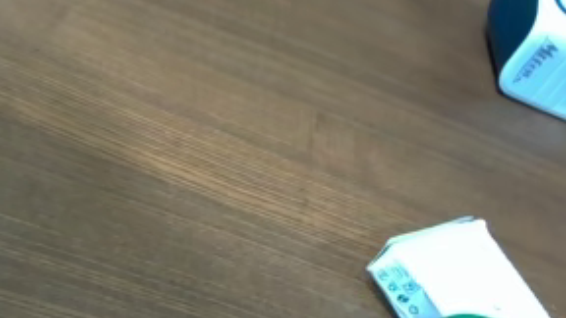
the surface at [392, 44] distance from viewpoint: 50.0 cm.
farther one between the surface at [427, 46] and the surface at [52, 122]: The surface at [427, 46].
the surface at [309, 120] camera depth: 39.7 cm.
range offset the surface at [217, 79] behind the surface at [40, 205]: 11.4 cm.
